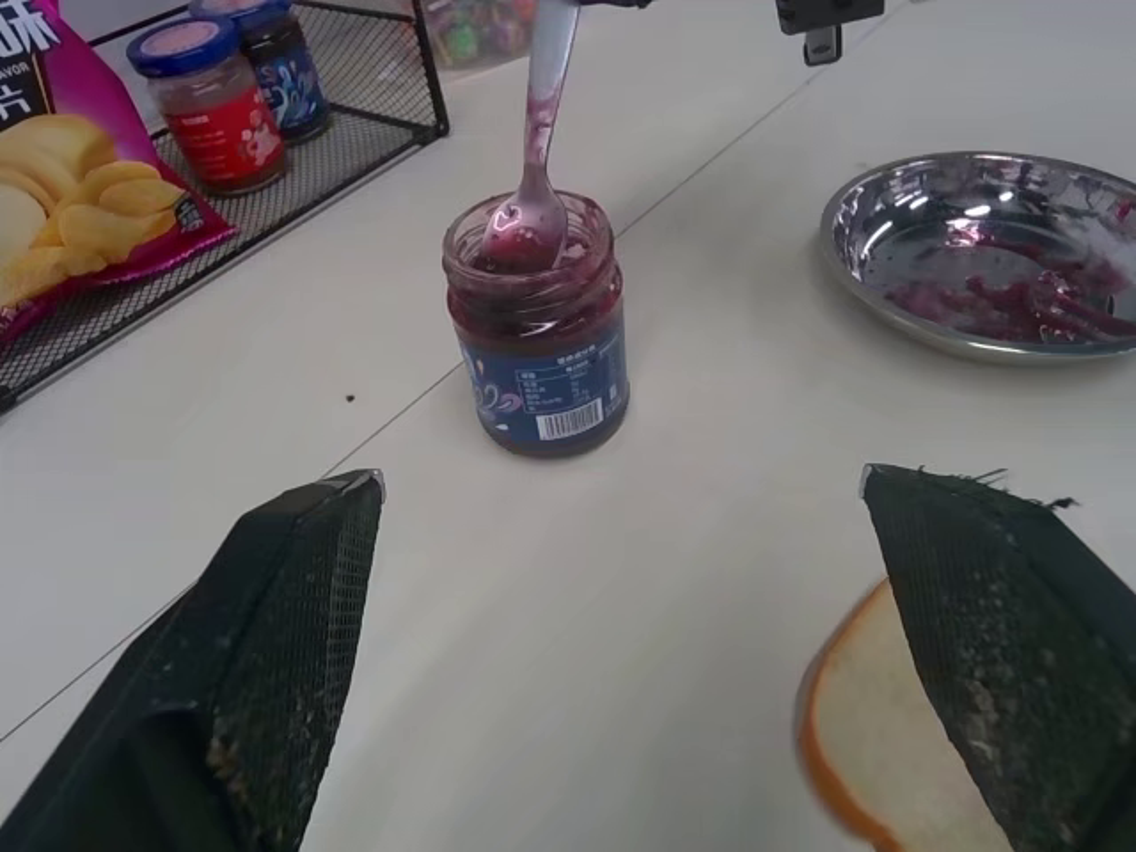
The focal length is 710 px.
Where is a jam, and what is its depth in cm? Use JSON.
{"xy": [538, 332], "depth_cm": 21.3}
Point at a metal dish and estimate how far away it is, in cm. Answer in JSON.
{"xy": [929, 238], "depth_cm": 31.2}
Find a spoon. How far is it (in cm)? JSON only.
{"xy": [526, 231], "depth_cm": 21.5}
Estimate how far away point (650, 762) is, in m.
0.18
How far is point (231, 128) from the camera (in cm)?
39.3
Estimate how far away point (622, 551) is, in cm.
22.9
